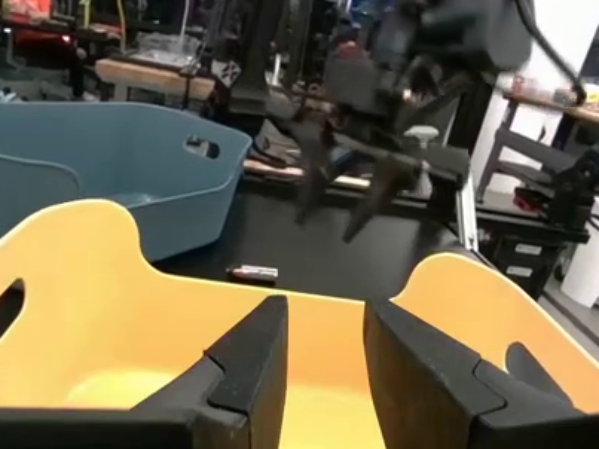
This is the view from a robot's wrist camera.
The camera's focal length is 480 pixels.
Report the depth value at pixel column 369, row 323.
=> 0.100 m
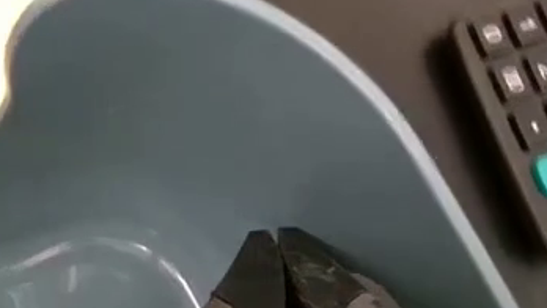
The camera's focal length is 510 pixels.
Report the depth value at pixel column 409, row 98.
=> 0.244 m
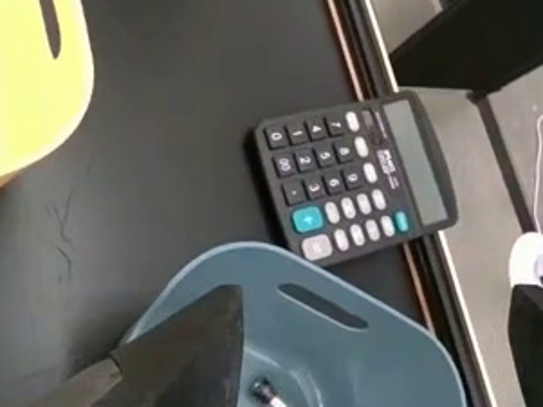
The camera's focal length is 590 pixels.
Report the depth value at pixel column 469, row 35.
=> 1.480 m
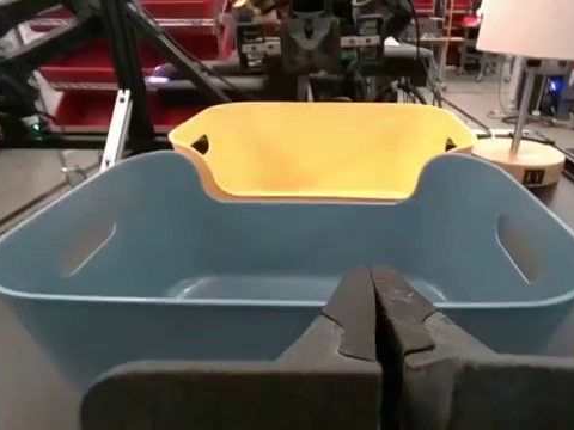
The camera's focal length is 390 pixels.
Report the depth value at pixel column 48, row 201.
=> 0.524 m
